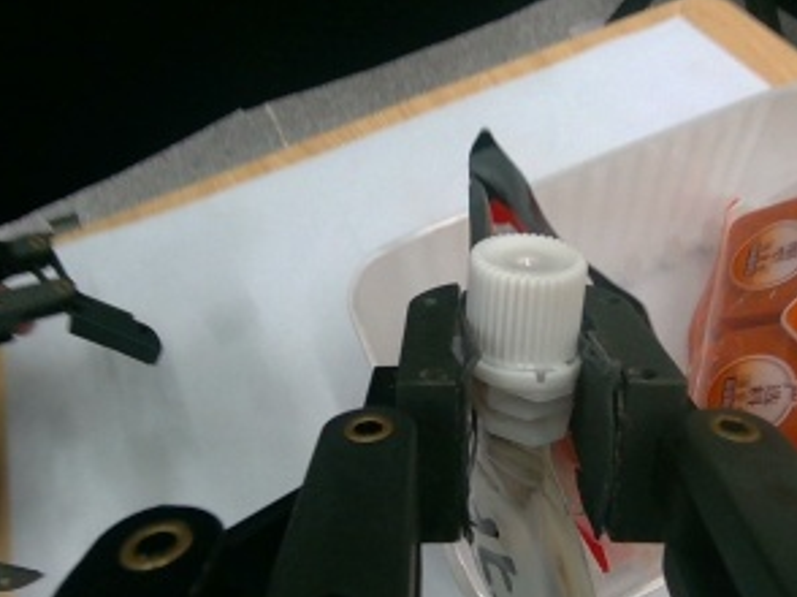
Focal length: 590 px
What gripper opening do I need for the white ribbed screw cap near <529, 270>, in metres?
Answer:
0.017 metres.
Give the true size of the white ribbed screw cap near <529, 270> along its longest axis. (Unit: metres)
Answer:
0.027 metres.
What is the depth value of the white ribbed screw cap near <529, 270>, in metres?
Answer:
0.089 metres.
